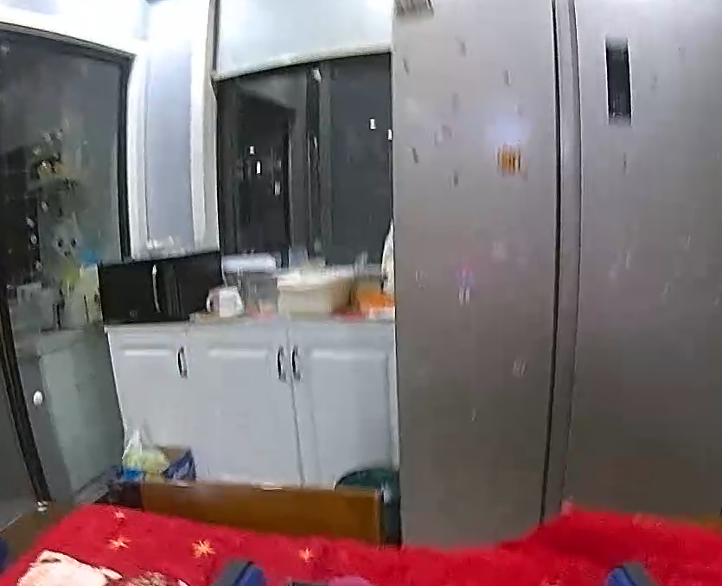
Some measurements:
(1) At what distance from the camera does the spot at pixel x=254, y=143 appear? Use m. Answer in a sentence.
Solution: Along the camera's viewing axis, the spot at pixel x=254, y=143 is 2.366 metres out.
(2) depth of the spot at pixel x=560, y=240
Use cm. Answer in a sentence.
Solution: Along the camera's viewing axis, the spot at pixel x=560, y=240 is 117.1 centimetres out.
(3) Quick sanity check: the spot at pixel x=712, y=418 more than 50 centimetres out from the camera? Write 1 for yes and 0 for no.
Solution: 1
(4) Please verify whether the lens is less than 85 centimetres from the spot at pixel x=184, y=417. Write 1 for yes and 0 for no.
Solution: 0
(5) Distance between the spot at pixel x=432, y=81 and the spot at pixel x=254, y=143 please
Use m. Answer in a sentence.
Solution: In the real scene, the spot at pixel x=432, y=81 and the spot at pixel x=254, y=143 are separated by 1.342 metres, point to point.
